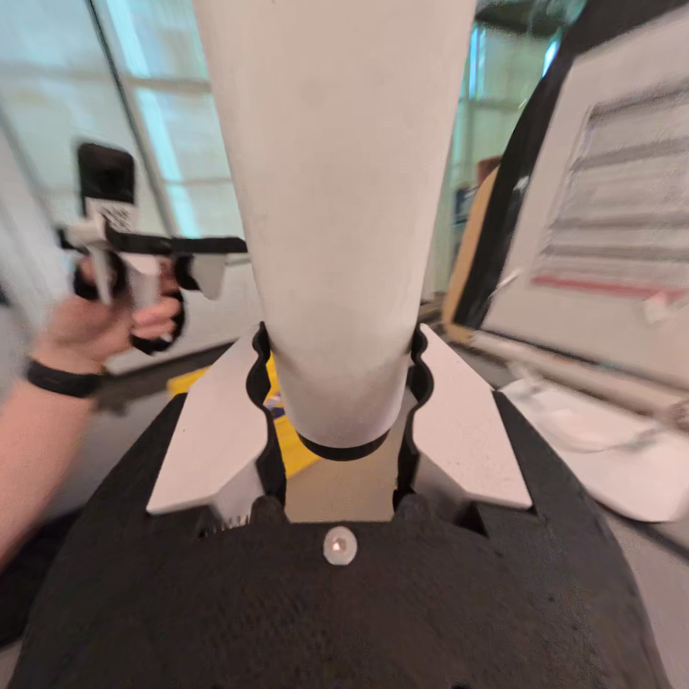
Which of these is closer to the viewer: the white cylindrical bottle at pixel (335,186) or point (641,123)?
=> the white cylindrical bottle at pixel (335,186)
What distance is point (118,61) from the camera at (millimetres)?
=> 2010mm
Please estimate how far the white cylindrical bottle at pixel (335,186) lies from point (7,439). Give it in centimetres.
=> 40.8cm
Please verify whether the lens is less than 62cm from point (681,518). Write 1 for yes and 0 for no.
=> 1
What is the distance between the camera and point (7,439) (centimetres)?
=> 28.1cm
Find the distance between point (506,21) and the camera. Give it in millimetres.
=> 3331mm
